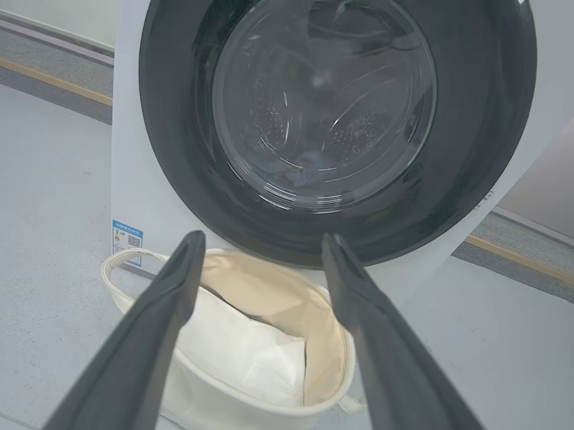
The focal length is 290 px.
farther from lens, the spot at pixel <52, 279> or the spot at pixel <314, 358> ... spot at pixel <52, 279>
the spot at pixel <301, 288> z-depth (millimeters) ... 557
the clothes seen at <308, 173> depth from viewpoint (millimeters) ... 484
measured depth of the spot at pixel <211, 307> (millimeters) ... 540
farther from lens, the spot at pixel <293, 395> or the spot at pixel <262, 22> ... spot at pixel <293, 395>
depth of the spot at pixel <492, 115> (millimeters) ... 342
the spot at pixel <211, 307> → the spot at pixel <293, 395> length (millimeters) ... 205
